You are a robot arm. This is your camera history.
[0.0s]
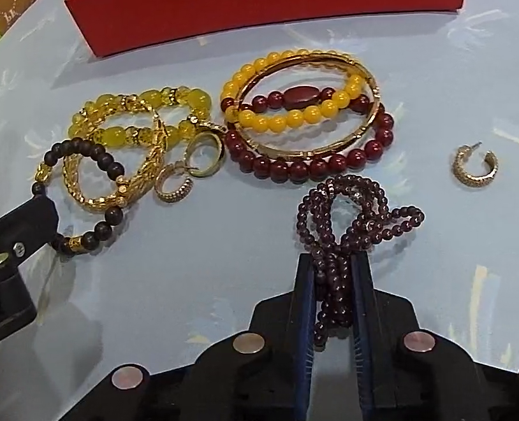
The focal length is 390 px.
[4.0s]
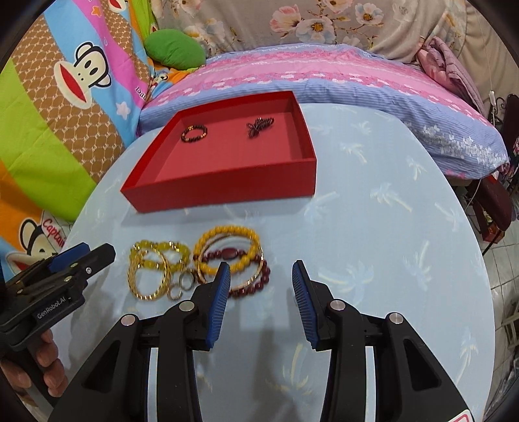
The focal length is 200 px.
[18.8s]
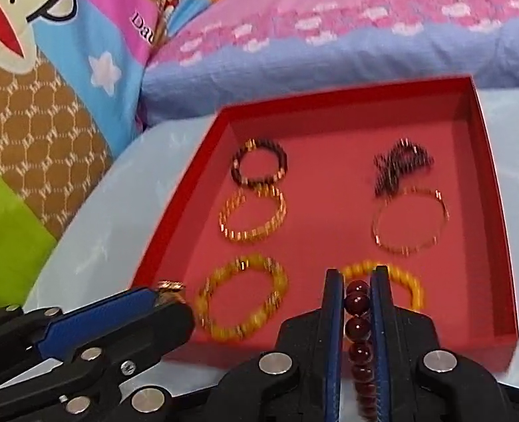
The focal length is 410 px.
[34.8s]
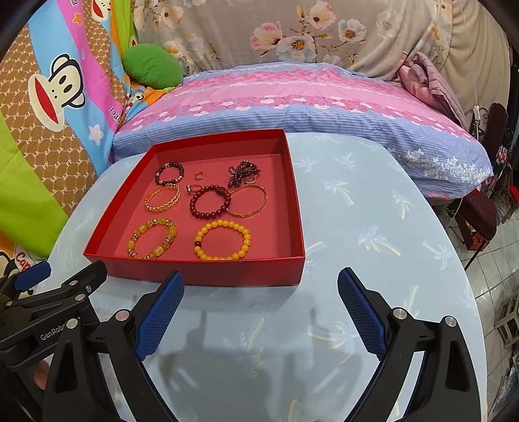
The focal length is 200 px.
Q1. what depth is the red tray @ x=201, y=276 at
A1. 6.8 inches.

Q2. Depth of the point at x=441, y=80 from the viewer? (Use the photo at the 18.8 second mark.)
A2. 12.4 inches.

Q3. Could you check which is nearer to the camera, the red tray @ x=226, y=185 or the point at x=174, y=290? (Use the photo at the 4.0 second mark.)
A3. The point at x=174, y=290.

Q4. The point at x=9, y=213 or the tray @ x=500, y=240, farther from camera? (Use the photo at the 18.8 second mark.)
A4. The point at x=9, y=213.

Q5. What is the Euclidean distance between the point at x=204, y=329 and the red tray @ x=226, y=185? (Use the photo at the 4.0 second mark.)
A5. 6.3 inches.

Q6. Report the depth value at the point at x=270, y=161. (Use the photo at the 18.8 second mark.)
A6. 15.5 inches.

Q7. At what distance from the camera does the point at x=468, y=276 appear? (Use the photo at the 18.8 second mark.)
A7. 9.4 inches.

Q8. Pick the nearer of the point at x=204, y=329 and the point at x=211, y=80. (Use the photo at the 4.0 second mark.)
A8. The point at x=204, y=329.

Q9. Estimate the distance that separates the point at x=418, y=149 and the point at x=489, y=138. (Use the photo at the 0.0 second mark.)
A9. 1.2 inches.

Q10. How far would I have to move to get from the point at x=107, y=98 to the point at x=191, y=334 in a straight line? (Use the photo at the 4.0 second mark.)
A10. 23.4 inches.

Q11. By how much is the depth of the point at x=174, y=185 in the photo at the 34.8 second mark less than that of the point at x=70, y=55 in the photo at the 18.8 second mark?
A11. 6.4 inches.

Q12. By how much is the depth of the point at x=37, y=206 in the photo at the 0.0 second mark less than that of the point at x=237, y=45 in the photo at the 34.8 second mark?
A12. 28.0 inches.

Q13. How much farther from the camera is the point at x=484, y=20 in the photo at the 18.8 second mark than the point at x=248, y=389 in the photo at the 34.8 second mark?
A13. 10.4 inches.

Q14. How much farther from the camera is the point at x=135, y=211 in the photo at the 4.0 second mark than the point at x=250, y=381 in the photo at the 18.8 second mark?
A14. 7.2 inches.

